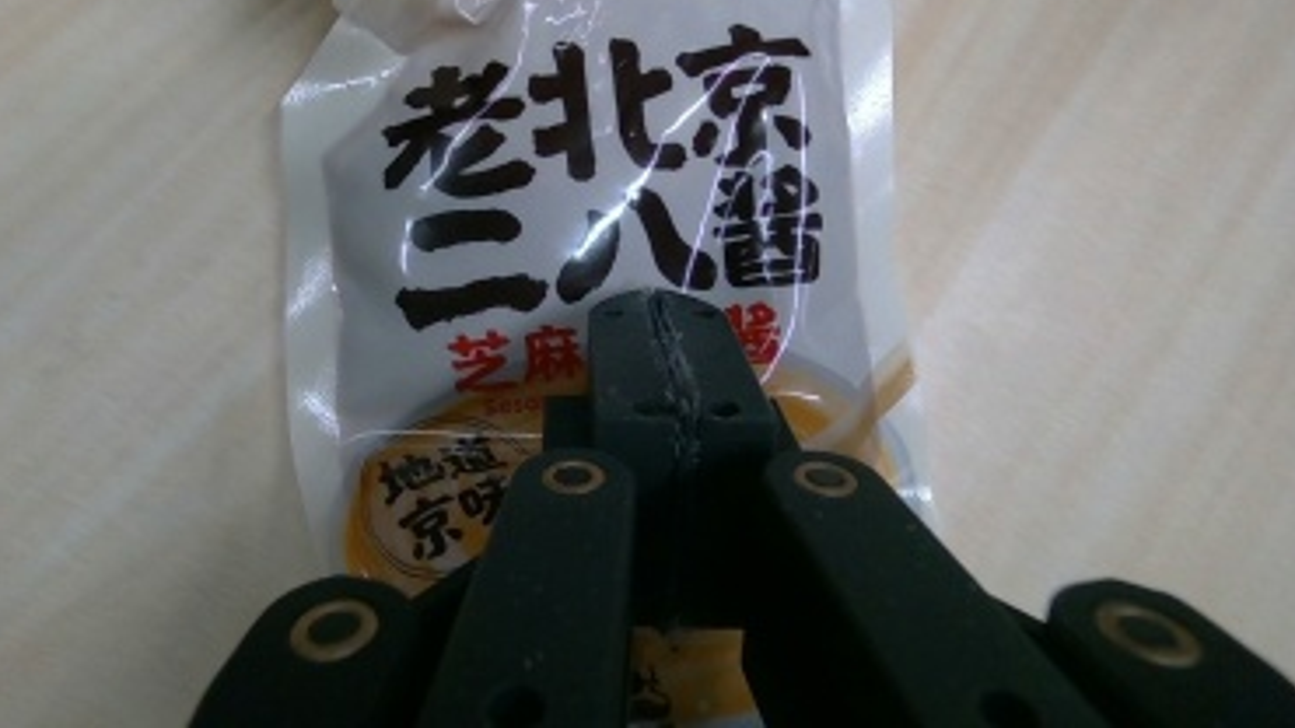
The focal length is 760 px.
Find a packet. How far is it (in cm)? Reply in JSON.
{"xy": [586, 113], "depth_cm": 9.5}
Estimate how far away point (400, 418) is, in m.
0.091
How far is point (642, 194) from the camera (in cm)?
9.6
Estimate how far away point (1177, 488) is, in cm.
12.4
